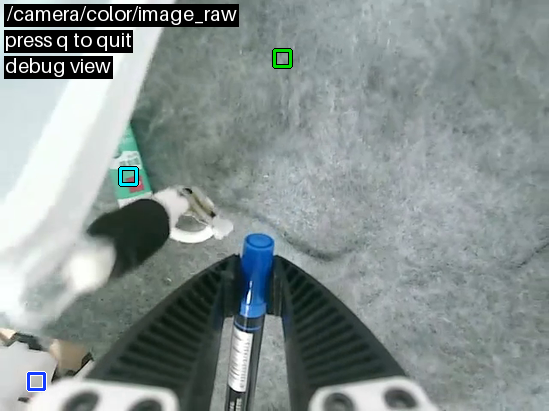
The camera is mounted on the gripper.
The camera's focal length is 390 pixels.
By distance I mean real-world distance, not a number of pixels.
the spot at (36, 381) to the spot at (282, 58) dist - 26.3 cm
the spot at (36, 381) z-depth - 25.9 cm
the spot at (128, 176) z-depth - 23.2 cm
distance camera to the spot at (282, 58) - 21.6 cm
